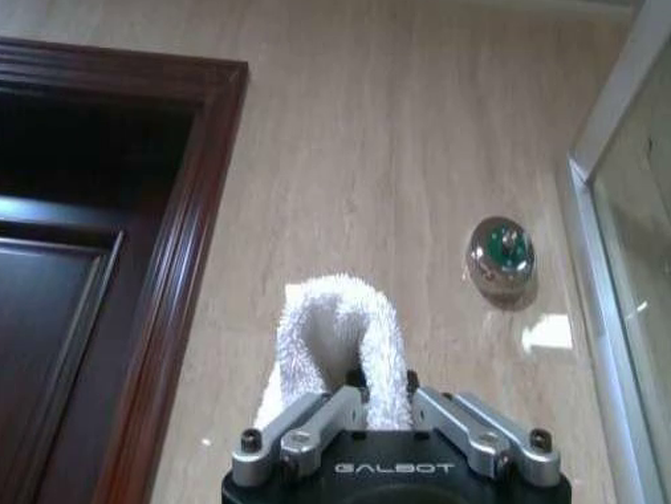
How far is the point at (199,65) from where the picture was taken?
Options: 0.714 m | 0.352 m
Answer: 0.714 m
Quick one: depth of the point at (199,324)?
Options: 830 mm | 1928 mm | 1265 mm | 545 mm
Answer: 545 mm
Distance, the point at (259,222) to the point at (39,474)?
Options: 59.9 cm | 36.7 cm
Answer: 36.7 cm
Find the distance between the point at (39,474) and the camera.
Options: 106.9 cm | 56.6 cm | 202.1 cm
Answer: 56.6 cm
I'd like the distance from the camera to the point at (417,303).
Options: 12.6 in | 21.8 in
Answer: 21.8 in
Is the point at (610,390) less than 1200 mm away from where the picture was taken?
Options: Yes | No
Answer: Yes
